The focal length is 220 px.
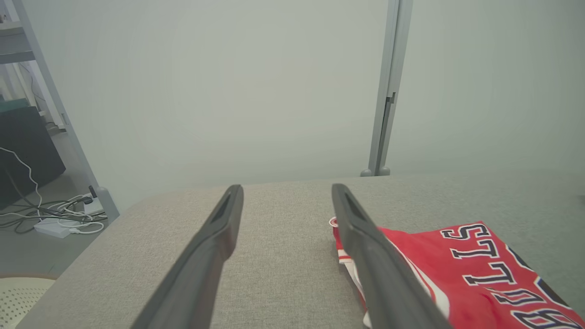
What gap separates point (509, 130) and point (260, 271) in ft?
3.315

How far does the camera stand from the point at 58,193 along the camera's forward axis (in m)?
1.343

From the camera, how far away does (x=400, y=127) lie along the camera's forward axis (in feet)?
2.476

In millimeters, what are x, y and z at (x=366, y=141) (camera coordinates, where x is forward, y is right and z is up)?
(764, 253, 112)

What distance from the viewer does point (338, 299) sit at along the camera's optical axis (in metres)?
0.240

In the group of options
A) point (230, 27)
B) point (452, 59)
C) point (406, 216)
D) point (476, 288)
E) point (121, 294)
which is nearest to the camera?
point (476, 288)

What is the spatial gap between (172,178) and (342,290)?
0.715 m

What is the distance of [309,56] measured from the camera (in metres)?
0.638

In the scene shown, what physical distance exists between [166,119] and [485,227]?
796 mm

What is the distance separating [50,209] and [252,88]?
1243 mm

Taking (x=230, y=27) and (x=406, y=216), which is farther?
(x=230, y=27)

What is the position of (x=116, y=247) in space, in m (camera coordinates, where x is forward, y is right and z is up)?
(0.337, -0.277, -0.116)

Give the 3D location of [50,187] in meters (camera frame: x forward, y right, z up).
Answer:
(1.366, -1.582, -0.091)

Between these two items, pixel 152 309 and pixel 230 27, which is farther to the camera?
pixel 230 27

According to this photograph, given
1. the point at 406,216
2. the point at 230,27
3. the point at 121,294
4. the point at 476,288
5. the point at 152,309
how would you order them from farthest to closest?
the point at 230,27, the point at 406,216, the point at 121,294, the point at 476,288, the point at 152,309

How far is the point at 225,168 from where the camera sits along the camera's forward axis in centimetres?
76.7

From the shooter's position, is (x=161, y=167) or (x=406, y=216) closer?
(x=406, y=216)

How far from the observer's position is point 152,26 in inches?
22.61

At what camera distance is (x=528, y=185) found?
452 millimetres

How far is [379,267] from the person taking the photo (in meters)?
0.066

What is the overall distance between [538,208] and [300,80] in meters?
0.611

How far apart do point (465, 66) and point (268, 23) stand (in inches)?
24.24

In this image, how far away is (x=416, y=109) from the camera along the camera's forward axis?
730 millimetres
